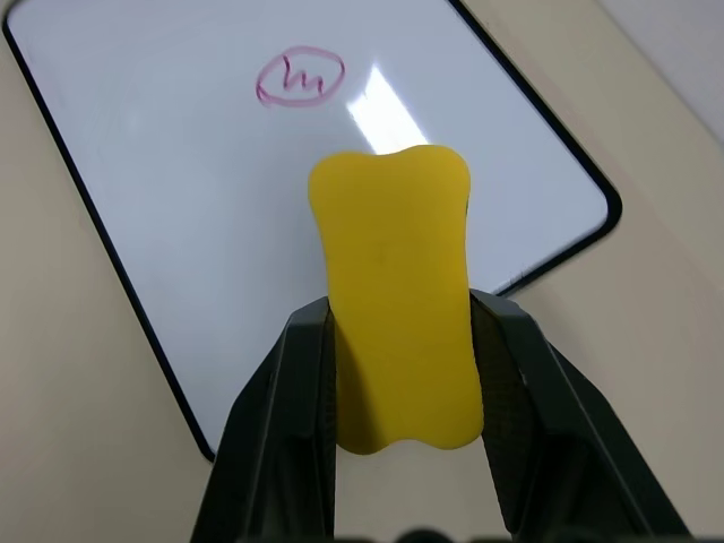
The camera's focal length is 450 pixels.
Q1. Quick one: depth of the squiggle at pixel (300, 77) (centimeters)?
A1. It's 19.8 centimeters away.

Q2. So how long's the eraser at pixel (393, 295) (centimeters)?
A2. 5.9 centimeters end to end.

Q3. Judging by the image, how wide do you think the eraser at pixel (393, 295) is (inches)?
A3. Probably around 1.1 inches.

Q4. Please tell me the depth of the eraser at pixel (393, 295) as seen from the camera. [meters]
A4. It's roughly 0.091 meters from the lens.

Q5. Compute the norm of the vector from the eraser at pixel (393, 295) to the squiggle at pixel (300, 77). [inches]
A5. It comes to 5.7 inches.

